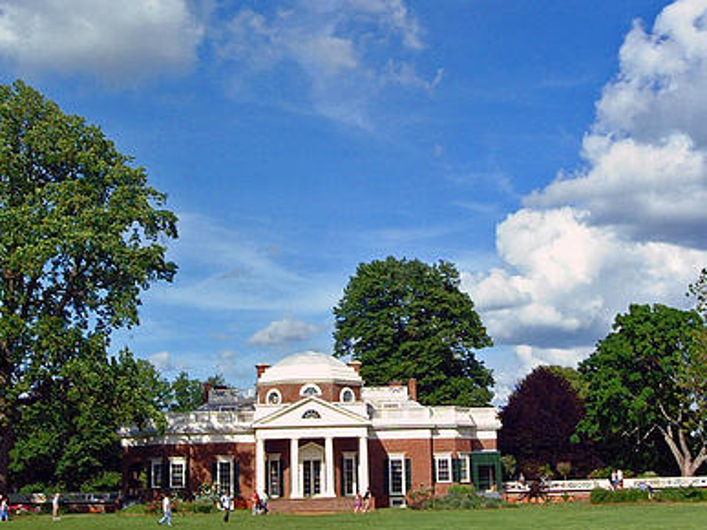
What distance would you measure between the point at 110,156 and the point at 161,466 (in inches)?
639

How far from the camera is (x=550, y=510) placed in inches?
1522

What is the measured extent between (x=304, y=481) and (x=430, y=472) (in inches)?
249

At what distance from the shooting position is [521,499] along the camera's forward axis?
4854 centimetres

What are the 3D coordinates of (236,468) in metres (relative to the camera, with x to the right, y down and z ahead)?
(-5.86, 10.17, 51.60)

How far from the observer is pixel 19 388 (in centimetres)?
3958

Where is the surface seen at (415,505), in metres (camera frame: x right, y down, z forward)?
(2.79, 10.89, 47.13)

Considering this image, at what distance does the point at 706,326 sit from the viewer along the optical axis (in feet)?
144

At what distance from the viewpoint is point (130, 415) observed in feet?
138

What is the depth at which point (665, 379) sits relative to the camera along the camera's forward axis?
5609cm

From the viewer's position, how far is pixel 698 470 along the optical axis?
57891mm

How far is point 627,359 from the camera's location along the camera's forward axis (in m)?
56.3

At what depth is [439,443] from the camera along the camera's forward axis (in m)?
52.4

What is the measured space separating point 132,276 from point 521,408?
29656mm

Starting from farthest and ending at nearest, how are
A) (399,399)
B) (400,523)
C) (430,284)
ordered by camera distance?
(430,284)
(399,399)
(400,523)

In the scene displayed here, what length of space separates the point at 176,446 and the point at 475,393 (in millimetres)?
26068

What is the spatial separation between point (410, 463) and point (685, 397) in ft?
45.5

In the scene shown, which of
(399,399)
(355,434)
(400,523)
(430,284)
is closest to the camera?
(400,523)

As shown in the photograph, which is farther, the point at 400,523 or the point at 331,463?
the point at 331,463

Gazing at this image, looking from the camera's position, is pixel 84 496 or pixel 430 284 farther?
pixel 430 284

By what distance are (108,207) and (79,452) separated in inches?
554

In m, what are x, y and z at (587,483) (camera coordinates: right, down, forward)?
(11.28, 10.56, 50.60)
